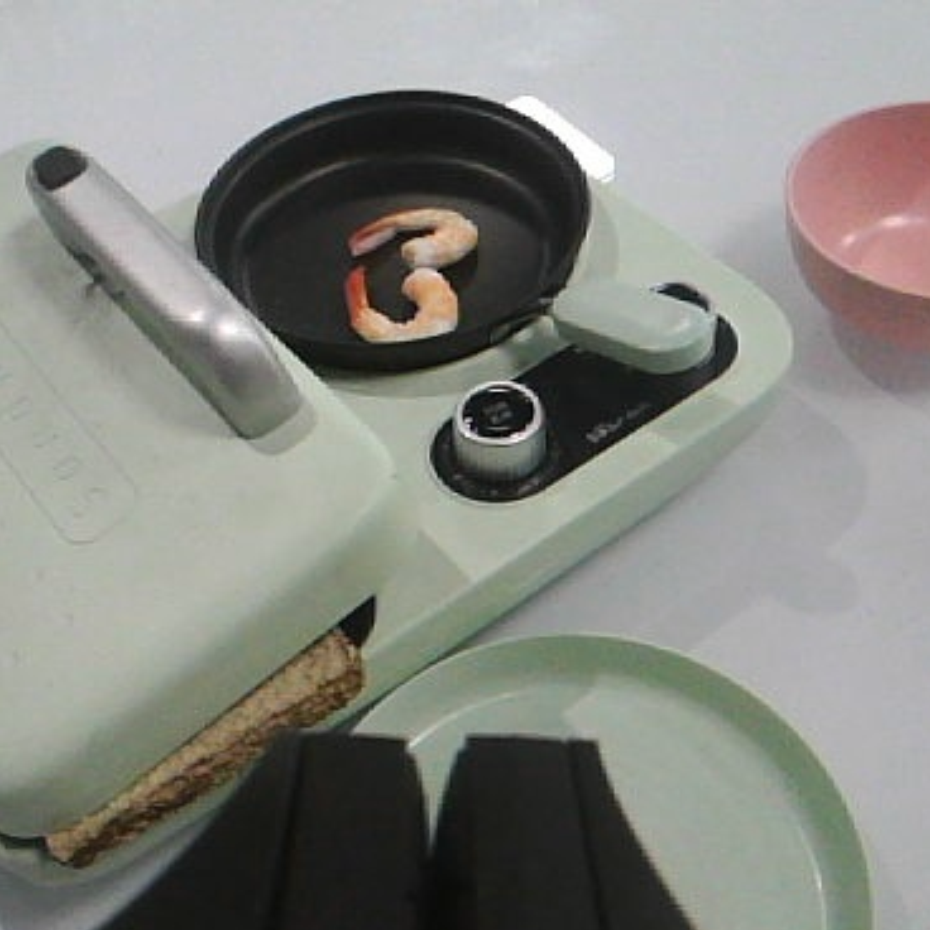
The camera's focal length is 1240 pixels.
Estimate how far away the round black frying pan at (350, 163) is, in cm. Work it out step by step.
Actual size ≈ 16.5 cm
Edge pixels: (195, 231), (585, 231)
Size in the image = 585 - 195 = 390 px
Distance = focal length × actual size / size in the image = 1240 × 16.5 / 390 = 52.5 cm
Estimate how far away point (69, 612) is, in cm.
37.1
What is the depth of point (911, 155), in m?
0.57
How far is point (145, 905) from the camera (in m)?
0.09
